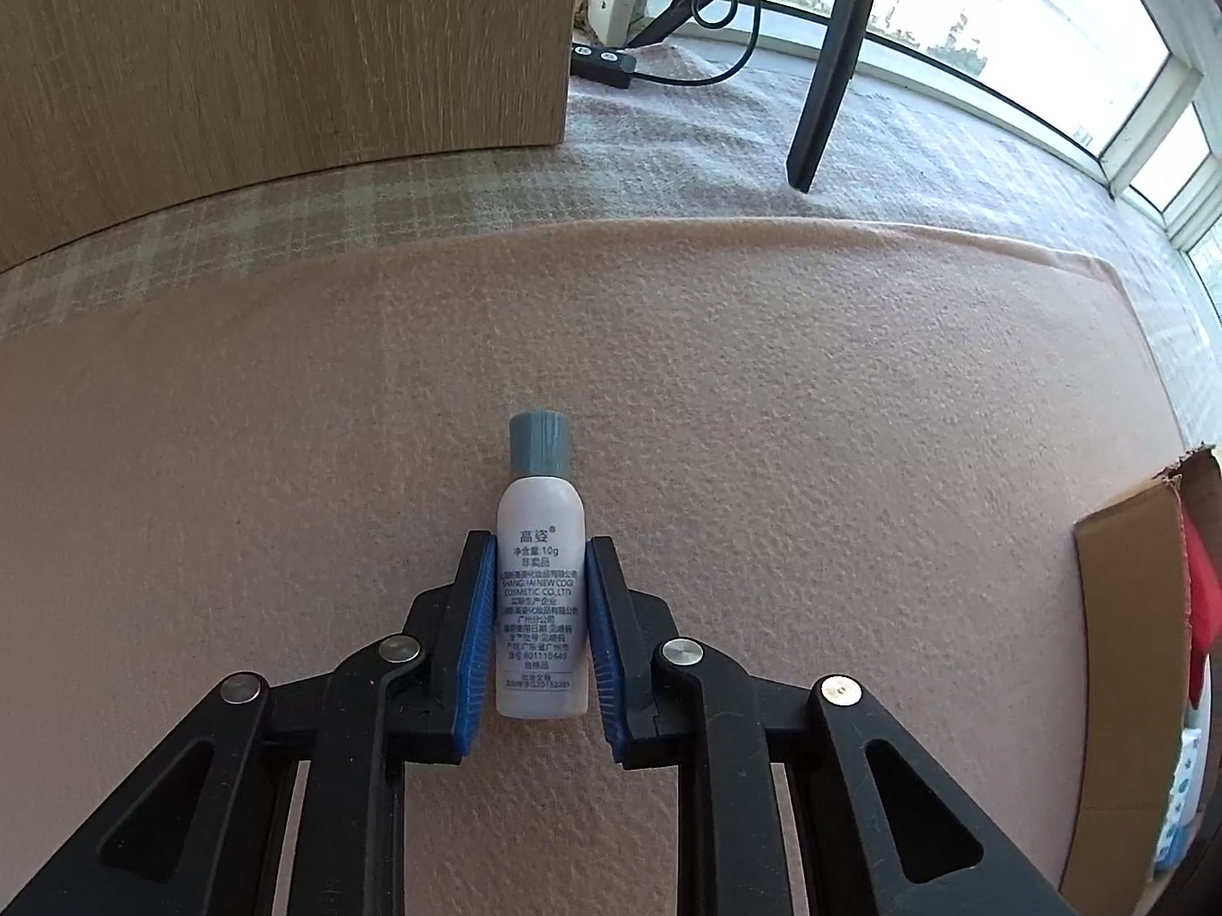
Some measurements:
> Width across the grey-blue cap, please.
1.4 cm.
> How far is the grey-blue cap from me, looking through this camera?
a) 6.8 cm b) 3.7 cm c) 12.3 cm d) 22.3 cm
c
> The black tripod leg or the pale wooden panel: which one is nearer the camera?
a) the black tripod leg b) the pale wooden panel
b
> Using depth, how far is the grey-blue cap at (540, 446) from the pink felt-covered desk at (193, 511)?
a) 41.1 cm b) 10.1 cm c) 20.3 cm d) 5.0 cm
b
